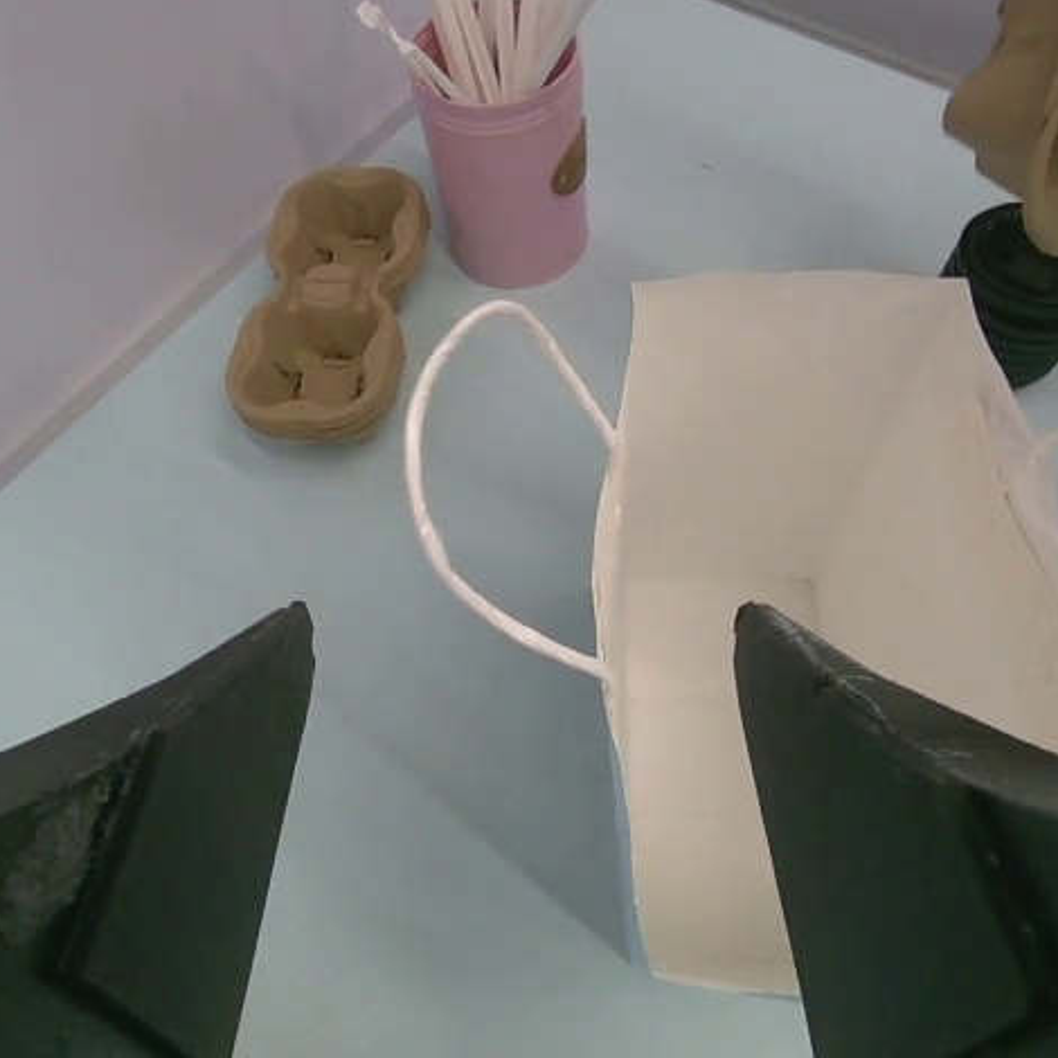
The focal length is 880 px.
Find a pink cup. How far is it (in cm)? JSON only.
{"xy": [509, 163], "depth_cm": 54.3}
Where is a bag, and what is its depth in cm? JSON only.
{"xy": [829, 460], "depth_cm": 37.4}
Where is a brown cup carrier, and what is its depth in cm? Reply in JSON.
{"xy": [314, 370], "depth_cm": 59.7}
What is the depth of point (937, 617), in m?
0.31
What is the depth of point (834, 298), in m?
0.30
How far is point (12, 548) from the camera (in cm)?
58.5
